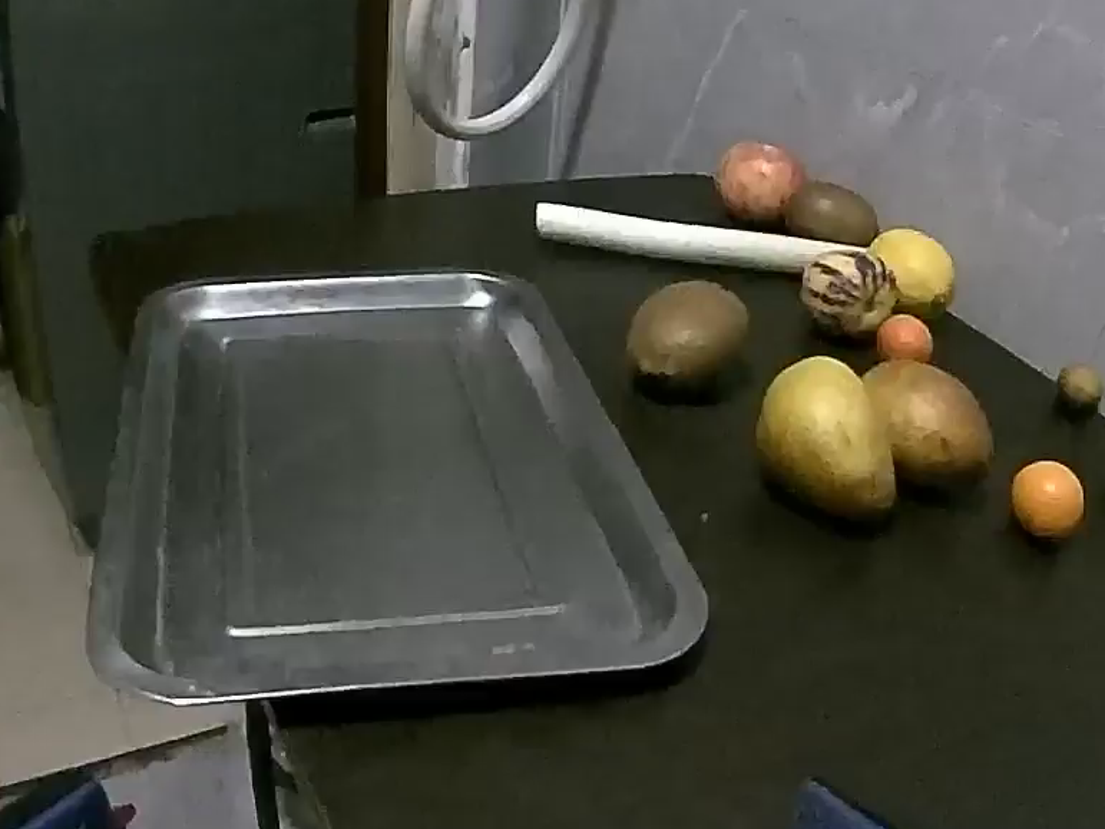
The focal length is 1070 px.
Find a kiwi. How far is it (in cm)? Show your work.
Pixel: (687, 337)
Edges: (627, 340), (747, 340)
Span in pixels = 747 - 627 = 120 px
Real span ≈ 5.7 cm
Distance from the camera = focal length · real span / span in pixels = 1070 · 5.7 / 120 = 50.8 cm
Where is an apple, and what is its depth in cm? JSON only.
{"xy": [758, 179], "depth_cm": 67.6}
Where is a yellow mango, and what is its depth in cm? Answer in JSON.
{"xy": [826, 438], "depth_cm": 40.0}
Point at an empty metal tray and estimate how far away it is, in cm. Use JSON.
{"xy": [386, 478], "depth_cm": 43.4}
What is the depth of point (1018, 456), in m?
0.477
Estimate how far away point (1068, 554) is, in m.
0.413
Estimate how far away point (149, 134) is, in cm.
119.2
